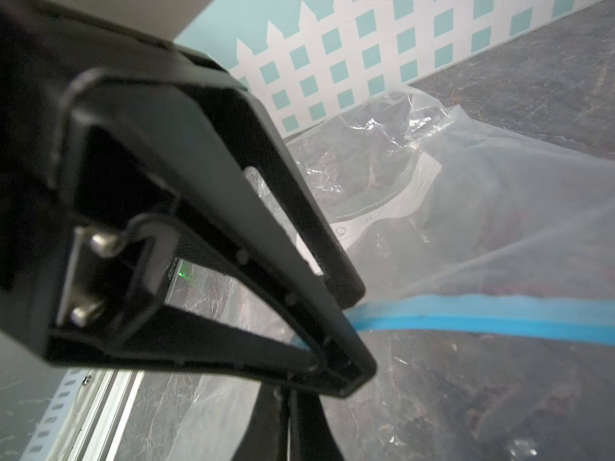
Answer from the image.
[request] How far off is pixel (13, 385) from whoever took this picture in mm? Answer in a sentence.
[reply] Looking through the camera, pixel (13, 385) is about 310 mm away.
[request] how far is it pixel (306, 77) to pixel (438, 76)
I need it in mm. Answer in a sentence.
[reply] The segment joining pixel (306, 77) and pixel (438, 76) has a length of 221 mm.
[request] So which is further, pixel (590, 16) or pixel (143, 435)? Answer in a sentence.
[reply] Between pixel (590, 16) and pixel (143, 435), the more distant from the lens is pixel (590, 16).
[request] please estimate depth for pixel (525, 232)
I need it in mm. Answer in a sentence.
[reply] From where the picture was taken, pixel (525, 232) is about 213 mm away.
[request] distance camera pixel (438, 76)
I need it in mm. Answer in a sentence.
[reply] The photo places pixel (438, 76) at a depth of 403 mm.
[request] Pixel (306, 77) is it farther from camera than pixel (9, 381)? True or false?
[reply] true
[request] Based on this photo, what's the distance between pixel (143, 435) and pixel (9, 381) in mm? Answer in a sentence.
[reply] Measured in 3D, the distance from pixel (143, 435) to pixel (9, 381) is 273 mm.
